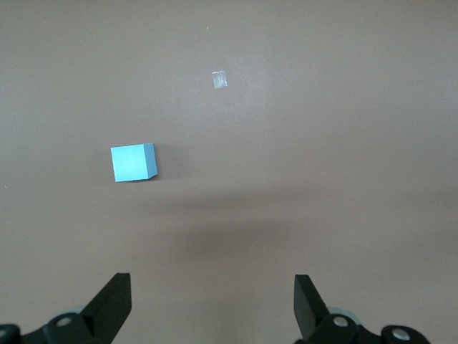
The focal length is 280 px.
Tell me the sideways distance I'd have to cover to line up with the blue block @ (x=134, y=161). -> left by 16.1 cm
Please report the up or down distance, in the wrist camera image, between the gripper's pointing line and the blue block @ (x=134, y=161). -> up by 5.7 cm
how far till the fingertips are even with the blue block @ (x=134, y=161) -> 33.0 cm
